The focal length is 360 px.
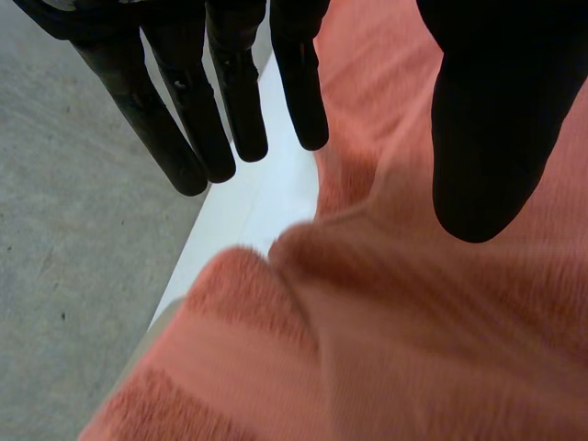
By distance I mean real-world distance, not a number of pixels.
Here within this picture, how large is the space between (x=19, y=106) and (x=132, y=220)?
17.8cm

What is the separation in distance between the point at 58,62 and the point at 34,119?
79mm

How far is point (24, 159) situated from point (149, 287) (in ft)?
0.693

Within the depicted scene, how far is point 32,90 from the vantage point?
41.7 cm

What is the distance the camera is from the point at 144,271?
48.7 cm

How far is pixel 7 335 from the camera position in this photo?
15.68 inches

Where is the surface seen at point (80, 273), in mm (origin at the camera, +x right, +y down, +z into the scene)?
(-265, 62, 442)

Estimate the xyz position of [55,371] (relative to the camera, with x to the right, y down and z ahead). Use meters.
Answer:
(-0.284, 0.176, 0.423)

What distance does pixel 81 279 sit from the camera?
44.3 cm

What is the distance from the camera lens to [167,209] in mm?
509

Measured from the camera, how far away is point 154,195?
1.638 ft

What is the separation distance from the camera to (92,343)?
0.447 metres

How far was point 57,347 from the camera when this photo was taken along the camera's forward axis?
425 millimetres

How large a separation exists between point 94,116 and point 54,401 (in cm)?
34.9

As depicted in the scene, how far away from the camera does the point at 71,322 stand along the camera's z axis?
435 millimetres

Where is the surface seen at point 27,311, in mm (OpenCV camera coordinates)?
(-307, 101, 409)

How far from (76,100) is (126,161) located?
0.091 m

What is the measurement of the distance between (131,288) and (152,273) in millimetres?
33
